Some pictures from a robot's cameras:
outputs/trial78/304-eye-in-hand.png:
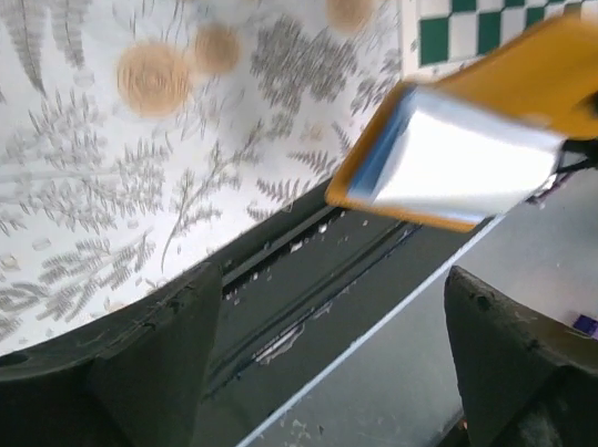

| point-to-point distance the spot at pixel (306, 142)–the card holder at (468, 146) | 14.8 centimetres. |
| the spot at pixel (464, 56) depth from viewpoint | 40.4 centimetres. |
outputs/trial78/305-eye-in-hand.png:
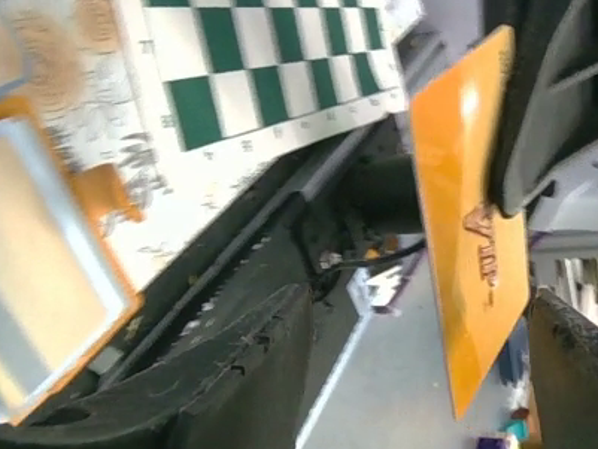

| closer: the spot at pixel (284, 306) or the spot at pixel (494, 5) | The spot at pixel (284, 306). |
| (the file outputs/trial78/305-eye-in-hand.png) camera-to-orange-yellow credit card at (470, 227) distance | 14.2 centimetres. |
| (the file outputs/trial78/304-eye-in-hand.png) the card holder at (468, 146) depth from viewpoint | 21.1 centimetres. |
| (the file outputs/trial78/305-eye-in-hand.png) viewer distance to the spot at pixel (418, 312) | 60.7 centimetres. |
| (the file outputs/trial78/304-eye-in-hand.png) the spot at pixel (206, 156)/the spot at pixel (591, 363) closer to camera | The spot at pixel (591, 363). |
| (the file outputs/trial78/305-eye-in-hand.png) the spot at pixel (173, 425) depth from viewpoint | 7.5 centimetres. |
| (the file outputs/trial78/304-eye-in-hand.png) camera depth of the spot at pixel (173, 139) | 28.6 centimetres. |
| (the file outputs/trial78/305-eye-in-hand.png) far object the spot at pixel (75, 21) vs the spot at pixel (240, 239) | The spot at pixel (240, 239). |
